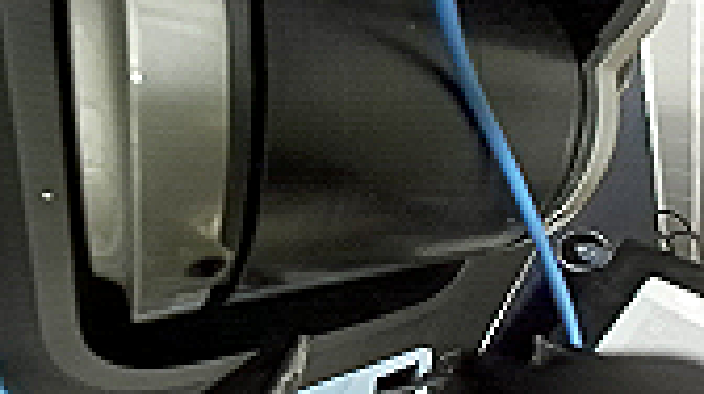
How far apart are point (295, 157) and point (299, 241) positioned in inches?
0.91

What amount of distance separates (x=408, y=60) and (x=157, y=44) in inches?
2.07

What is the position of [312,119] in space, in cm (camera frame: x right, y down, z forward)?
(-0.7, -1.8, 7.8)

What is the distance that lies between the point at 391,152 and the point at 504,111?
4.0cm

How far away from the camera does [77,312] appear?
0.124 m

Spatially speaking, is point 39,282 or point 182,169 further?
point 39,282

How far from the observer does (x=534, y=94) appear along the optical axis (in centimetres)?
11.2

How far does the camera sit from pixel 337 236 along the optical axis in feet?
0.321

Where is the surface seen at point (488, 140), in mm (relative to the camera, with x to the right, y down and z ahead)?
(39, -18, 104)

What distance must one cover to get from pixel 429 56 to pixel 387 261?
6.0cm

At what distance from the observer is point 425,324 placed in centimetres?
27.2

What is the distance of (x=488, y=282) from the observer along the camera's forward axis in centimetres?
29.9

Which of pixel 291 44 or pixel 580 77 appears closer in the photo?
pixel 291 44

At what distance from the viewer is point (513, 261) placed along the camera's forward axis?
311 mm

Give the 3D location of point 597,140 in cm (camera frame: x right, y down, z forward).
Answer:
(8.8, -2.3, 13.2)

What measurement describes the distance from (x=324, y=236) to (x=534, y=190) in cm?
7.6

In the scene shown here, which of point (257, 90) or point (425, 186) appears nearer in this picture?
point (257, 90)

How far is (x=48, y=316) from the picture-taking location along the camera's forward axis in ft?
0.390

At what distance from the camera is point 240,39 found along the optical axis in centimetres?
6.9

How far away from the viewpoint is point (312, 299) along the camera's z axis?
19.9 centimetres

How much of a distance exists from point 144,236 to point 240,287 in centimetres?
2.9
